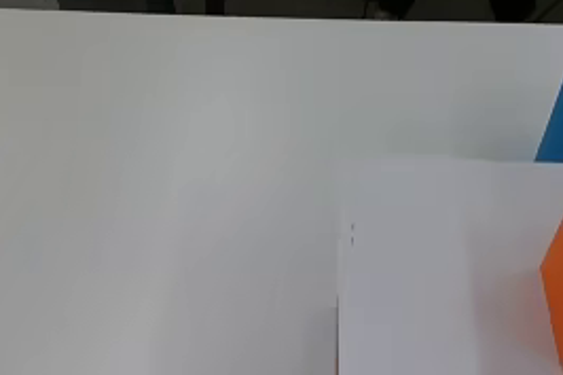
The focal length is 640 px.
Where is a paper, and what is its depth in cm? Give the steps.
Location: (447, 238)
Opposite edges: (339, 266), (538, 266)
Span in the image = 538 - 339 = 199 px
Real span ≈ 9.3 cm
Depth = focal length · real span / span in the image = 640 · 9.3 / 199 = 29.9 cm
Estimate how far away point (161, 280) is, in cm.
50.5
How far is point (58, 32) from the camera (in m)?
0.76
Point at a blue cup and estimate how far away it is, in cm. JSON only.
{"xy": [561, 145], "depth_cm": 51.5}
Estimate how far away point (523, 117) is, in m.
0.62
